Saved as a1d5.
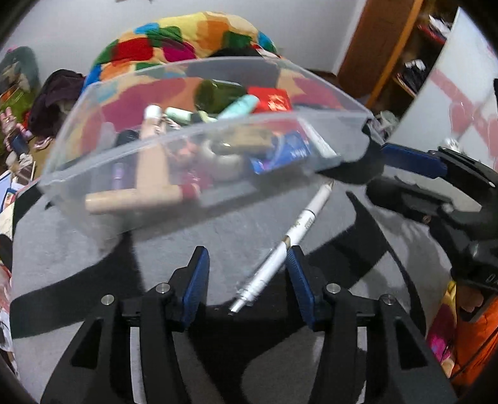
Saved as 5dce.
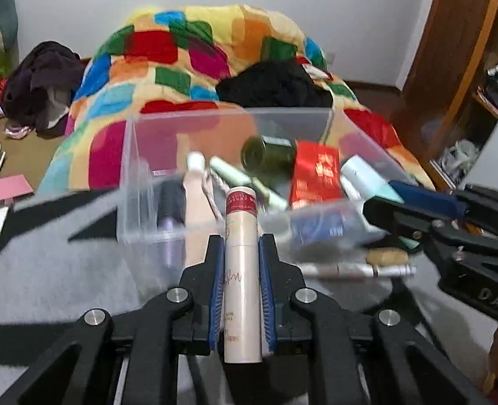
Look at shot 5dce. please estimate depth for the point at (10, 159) From the lens, the point at (10, 159) is about 581 mm away.
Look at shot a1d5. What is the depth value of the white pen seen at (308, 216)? Relative to the camera, the white pen seen at (308, 216) sits at a depth of 147 mm.
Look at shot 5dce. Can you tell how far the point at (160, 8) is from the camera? Measured from the camera, the point at (160, 8) is 1225 mm away.
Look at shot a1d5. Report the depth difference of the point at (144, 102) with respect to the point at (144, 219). The point at (144, 102) is farther from the camera than the point at (144, 219) by 61 mm.
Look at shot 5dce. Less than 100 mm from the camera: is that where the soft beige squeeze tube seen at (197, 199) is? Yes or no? no
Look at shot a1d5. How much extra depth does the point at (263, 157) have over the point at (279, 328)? The front-to-back separation from the point at (279, 328) back to the point at (263, 157) is 30 mm.
